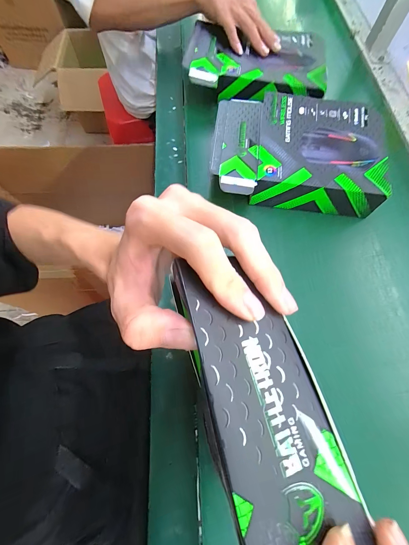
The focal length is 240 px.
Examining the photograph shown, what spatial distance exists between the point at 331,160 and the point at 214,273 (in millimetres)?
323

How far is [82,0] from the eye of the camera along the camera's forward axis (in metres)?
0.47

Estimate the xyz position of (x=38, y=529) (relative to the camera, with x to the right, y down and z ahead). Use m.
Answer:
(-0.210, 0.325, 0.301)

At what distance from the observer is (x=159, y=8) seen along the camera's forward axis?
0.45 meters

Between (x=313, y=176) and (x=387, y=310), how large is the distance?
0.20 metres

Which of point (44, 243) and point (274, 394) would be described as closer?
point (274, 394)

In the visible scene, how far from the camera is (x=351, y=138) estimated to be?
0.34 metres

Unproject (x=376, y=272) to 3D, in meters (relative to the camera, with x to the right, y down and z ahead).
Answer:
(0.242, 0.001, 0.335)

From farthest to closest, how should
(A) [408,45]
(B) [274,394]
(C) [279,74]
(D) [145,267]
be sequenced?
(A) [408,45]
(C) [279,74]
(D) [145,267]
(B) [274,394]

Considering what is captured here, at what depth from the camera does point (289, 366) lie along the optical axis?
0.12 metres

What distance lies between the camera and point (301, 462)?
98 mm

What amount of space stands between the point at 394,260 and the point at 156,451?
0.40m

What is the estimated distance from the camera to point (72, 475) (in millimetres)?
314

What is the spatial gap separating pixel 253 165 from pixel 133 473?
0.49 m

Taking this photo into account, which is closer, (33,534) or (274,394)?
(274,394)

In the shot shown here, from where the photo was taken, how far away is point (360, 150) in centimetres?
33.6

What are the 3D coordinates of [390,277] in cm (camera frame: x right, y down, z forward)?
(25.9, 0.7, 33.2)

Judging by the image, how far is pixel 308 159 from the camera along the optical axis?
332 mm

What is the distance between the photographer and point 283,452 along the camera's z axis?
0.320ft

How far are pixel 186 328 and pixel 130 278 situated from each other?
0.171 feet

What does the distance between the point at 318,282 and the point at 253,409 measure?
28.8 centimetres

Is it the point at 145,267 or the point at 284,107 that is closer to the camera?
the point at 145,267

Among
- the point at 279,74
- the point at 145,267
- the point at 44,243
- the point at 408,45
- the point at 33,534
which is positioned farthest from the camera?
the point at 408,45
